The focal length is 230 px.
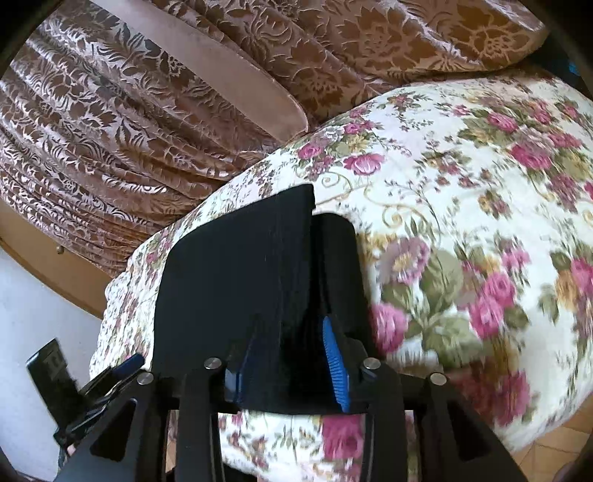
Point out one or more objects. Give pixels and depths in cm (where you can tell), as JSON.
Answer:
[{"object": "pants", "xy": [237, 282], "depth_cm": 19.4}, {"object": "pale floor", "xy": [32, 296]}]

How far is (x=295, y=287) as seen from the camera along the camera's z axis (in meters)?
0.16

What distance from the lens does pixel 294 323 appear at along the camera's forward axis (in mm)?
143

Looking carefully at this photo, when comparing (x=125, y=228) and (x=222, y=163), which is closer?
(x=222, y=163)

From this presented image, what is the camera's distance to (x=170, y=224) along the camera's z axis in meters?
0.75

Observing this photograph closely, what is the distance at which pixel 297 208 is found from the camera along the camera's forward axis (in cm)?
19.9

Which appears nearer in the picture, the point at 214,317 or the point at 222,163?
the point at 214,317

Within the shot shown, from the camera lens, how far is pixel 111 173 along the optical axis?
47.4 cm

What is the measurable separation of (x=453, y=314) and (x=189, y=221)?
0.62m

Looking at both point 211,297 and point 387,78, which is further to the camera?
point 387,78

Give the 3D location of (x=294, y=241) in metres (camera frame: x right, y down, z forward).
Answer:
(0.002, -0.013, 0.180)

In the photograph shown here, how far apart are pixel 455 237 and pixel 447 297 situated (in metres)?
0.07

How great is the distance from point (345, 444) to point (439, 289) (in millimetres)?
148

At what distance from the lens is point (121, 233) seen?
696mm

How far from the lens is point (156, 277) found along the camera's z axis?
54.7 cm

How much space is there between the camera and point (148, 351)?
384 millimetres

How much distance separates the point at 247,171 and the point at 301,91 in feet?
0.77

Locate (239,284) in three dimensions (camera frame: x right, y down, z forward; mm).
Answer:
(-45, 22, 191)
